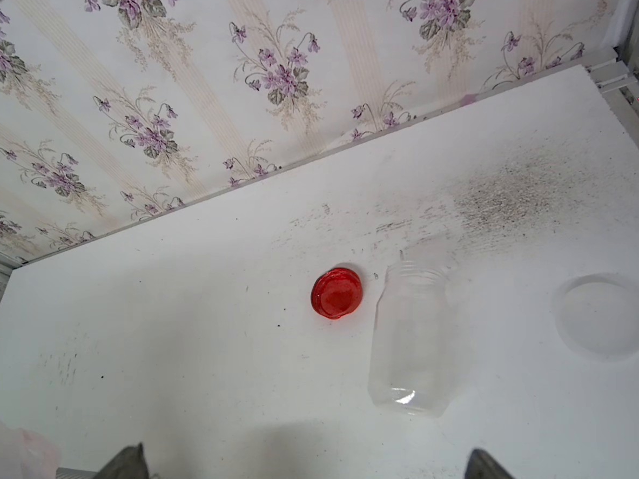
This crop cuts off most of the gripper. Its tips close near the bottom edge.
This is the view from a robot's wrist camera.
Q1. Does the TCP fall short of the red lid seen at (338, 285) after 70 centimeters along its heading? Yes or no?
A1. No.

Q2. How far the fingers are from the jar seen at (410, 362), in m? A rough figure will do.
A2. The gap is 0.31 meters.

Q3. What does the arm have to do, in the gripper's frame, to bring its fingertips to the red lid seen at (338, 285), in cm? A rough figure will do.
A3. It's 4 centimeters right, 14 centimeters down and 33 centimeters forward in the gripper's frame.

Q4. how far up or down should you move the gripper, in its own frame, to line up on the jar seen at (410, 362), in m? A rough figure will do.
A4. The up/down offset of the jar seen at (410, 362) from the tool axis, in the end effector's frame, is 0.17 meters down.

